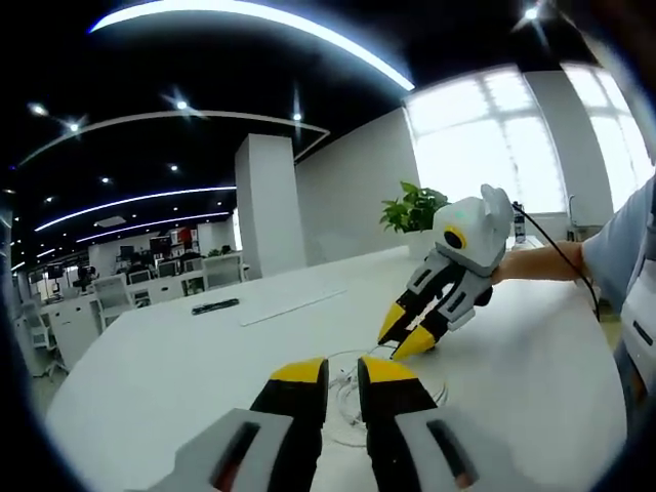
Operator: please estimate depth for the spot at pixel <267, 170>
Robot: 2.83 m from the camera.
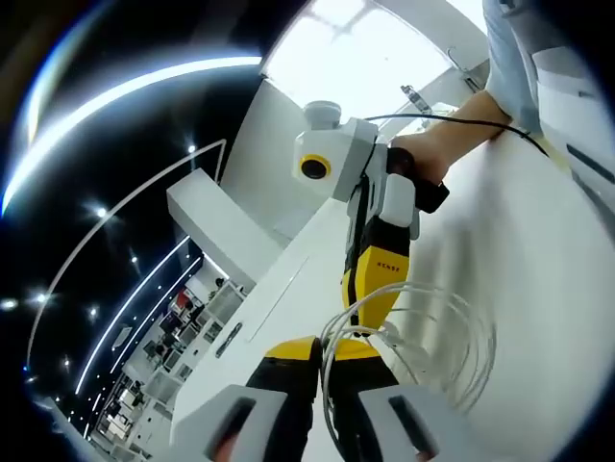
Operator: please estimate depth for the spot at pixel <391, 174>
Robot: 0.12 m from the camera.
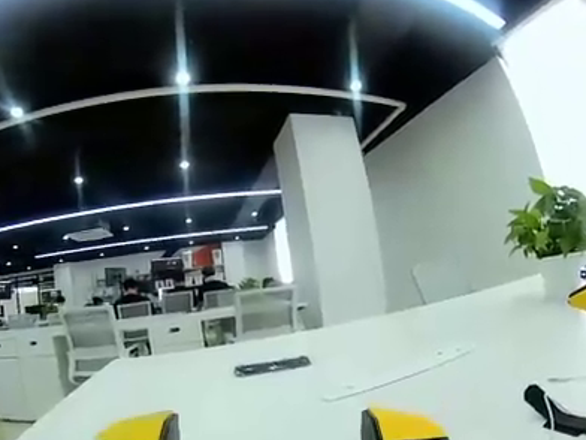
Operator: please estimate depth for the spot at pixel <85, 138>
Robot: 2.92 m from the camera.
